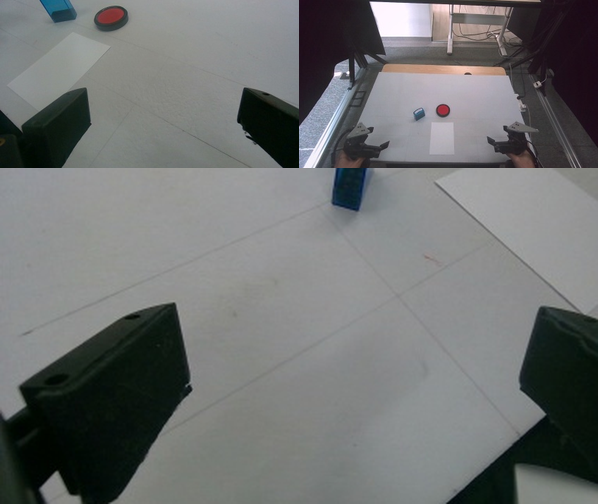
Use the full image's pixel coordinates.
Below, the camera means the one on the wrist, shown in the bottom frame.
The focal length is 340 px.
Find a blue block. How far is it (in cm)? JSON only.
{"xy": [351, 182], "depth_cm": 23.0}
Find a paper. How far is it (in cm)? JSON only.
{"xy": [550, 226], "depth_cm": 25.8}
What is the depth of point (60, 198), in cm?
22.8
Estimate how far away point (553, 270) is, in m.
0.24
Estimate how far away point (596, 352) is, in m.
0.07
